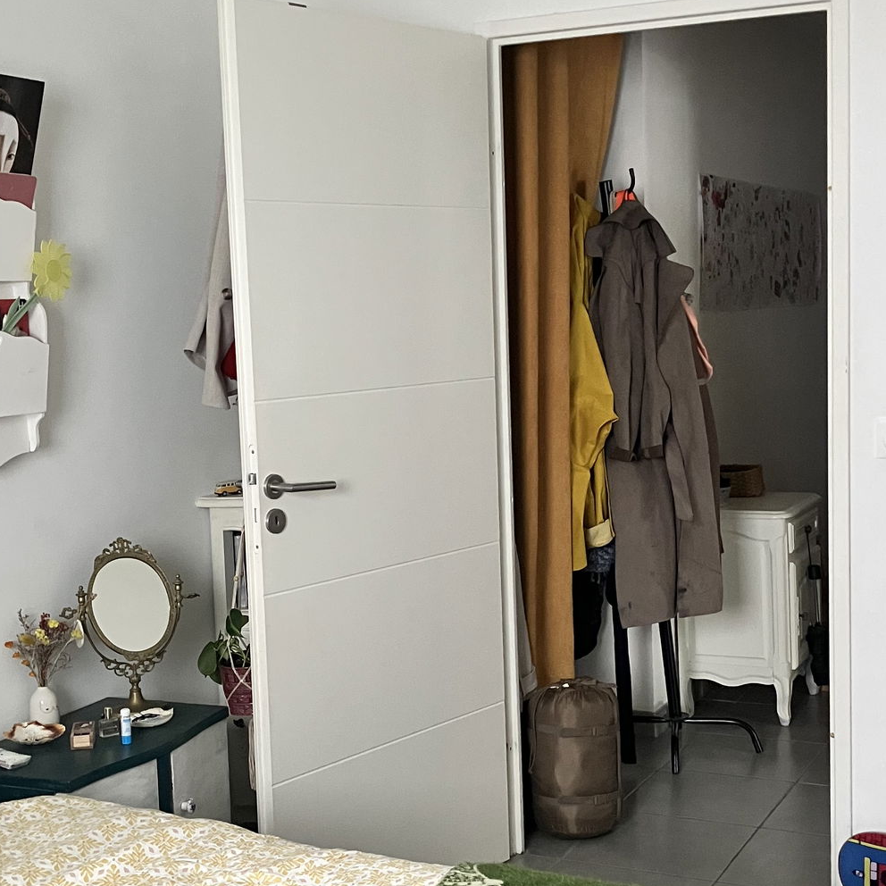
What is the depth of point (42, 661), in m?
3.074
